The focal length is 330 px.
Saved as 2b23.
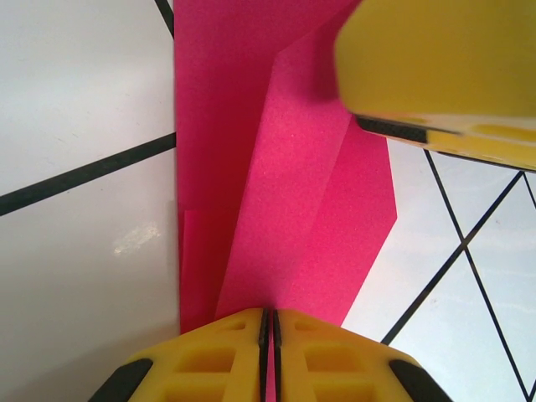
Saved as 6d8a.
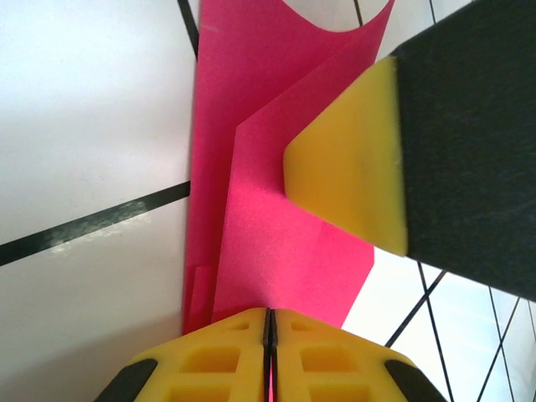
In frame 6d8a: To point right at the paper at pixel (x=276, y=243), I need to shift 2mm to the right and 13mm up.
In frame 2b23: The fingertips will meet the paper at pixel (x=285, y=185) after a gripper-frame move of 3mm to the right, 41mm up and 5mm forward.
